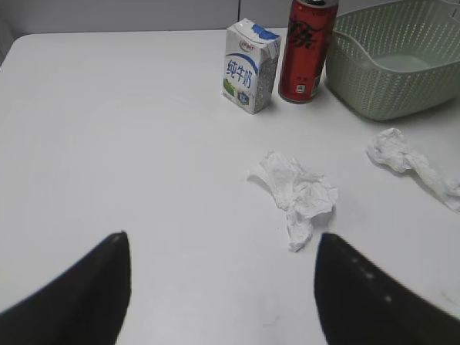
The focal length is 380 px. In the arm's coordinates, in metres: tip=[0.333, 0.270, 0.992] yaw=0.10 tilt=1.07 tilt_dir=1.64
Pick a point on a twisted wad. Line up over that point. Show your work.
Twisted wad: pixel (409, 160)
Where the gripper would land: below the picture
Gap right in the picture ≈ 0.238 m
Gap up in the picture ≈ 0.246 m
Picture right, in the arm's axes = (cos(yaw), sin(yaw)) = (cos(0.10), sin(0.10)) = (0.995, 0.100)
Picture up, in the arm's axes = (-sin(yaw), cos(yaw)) = (-0.100, 0.995)
Move = gap right × picture right + gap up × picture up = 0.238 × (0.995, 0.100) + 0.246 × (-0.100, 0.995) = (0.212, 0.269) m
Target = tip + move = (0.333, 0.270) + (0.212, 0.269) = (0.545, 0.539) m
Distance to move = √(0.212² + 0.269²) = 0.342 m
Lined up before the move (within 0.02 m)? 0.342 ≥ 0.02, so no
